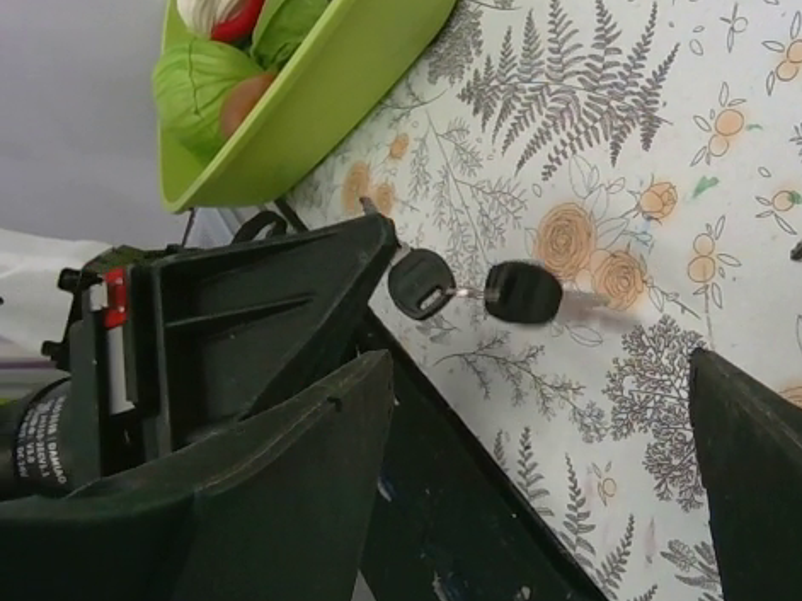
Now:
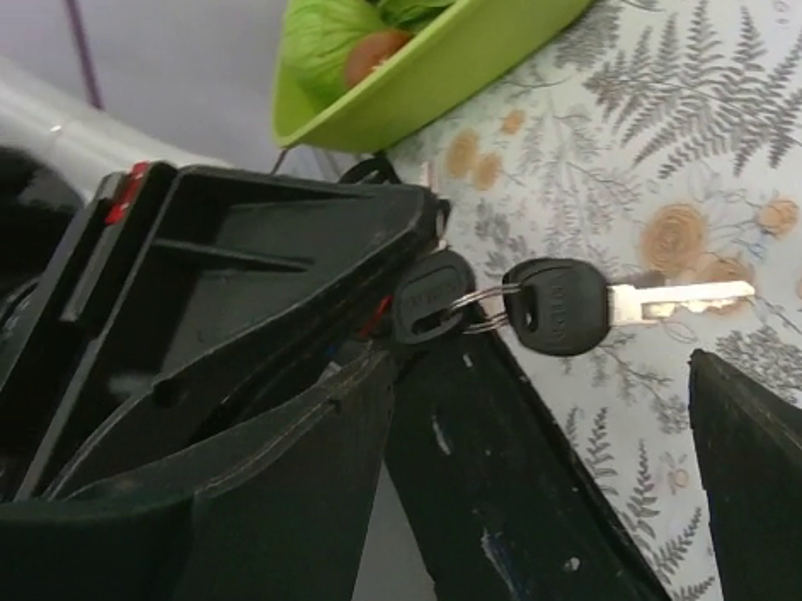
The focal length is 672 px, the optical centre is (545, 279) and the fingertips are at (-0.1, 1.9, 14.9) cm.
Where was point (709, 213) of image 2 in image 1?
[593, 208]
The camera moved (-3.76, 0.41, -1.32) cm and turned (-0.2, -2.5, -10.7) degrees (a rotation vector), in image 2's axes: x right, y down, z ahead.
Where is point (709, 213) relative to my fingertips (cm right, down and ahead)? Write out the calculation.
In image 1: (593, 208)
Lens distortion: small
With the camera's turn undone = (593, 208) rotated by (0.2, 2.5, 10.7) degrees = (635, 218)
Shift in x = 635 − 709 = -74 px
Pixels from centre = 635 − 545 = 90 px
Depth = (focal length × move right − pixels from centre × move ahead) / shift = (672 × (-3.76) − 90 × (-1.32)) / (-74) = (-2526.72 − (-118.8)) / (-74) = -2407.92 / (-74) = 32.5 cm
Right of the camera = (x − centre x) × depth / focal length = (709 − 545) × 32.5 / 672 = 7.9 cm
Down from the camera = (y − centre y) × depth / focal length = (213 − 279) × 32.5 / 672 = -3.2 cm
Offset = (right, down, depth) − fingertips = (7.9, -3.2, 32.5) − (-0.1, 1.9, 14.9) = (8.0, -5.1, 17.6) cm
Between the fingers? no
